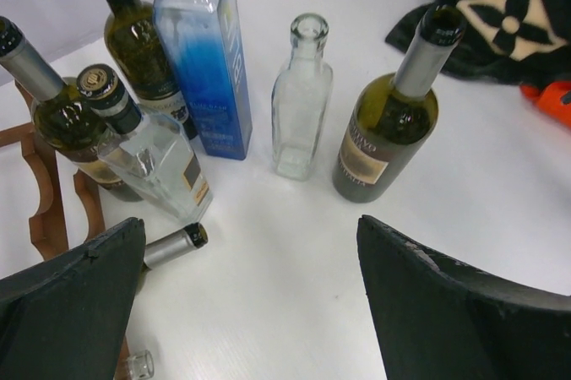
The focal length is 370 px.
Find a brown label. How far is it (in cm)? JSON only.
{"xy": [363, 168], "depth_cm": 38.8}
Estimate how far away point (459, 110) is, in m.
0.539
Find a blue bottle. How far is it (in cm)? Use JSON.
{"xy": [194, 3], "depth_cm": 27.9}
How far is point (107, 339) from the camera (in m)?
0.110
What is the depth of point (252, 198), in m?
0.506
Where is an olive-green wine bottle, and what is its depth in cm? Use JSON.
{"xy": [133, 41], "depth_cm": 36.5}
